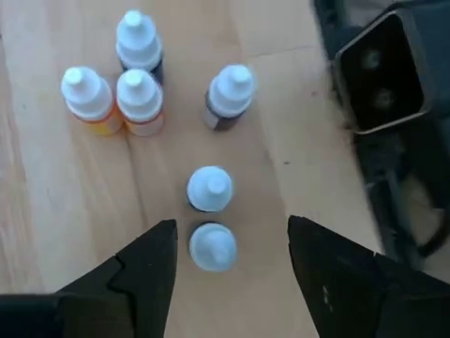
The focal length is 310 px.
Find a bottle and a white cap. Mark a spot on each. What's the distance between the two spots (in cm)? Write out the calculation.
Bottle: pixel (229, 97), depth ~ 11.3 cm
White cap: pixel (212, 245), depth ~ 10.4 cm
Gap in the image plane ~ 5.3 cm
Depth gap = 11.3 - 10.4 = 0.9 cm
Total distance = sqrt(gap in the image plane**2 + depth gap**2) = sqrt(5.3**2 + 0.9**2) = 5.4 cm
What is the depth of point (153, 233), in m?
0.09
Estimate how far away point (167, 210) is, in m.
0.14
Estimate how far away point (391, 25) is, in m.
0.12
